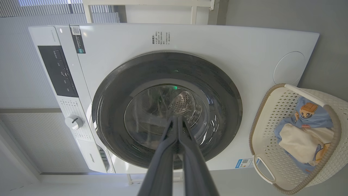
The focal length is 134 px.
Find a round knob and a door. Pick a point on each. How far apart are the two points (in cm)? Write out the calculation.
Round knob: pixel (74, 122), depth ≈ 42.9 cm
Door: pixel (108, 108), depth ≈ 38.5 cm
Offset in the image plane ≈ 14.6 cm
Depth offset = 42.9 − 38.5 = 4.4 cm
Total distance = √(offset in the image plane² + depth offset²) = √(14.6² + 4.4²) = 15.2 cm
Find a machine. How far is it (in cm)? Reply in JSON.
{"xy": [248, 98], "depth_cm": 43.6}
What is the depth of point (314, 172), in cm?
27.0
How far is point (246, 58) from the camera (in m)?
0.373
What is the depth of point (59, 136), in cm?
140.4
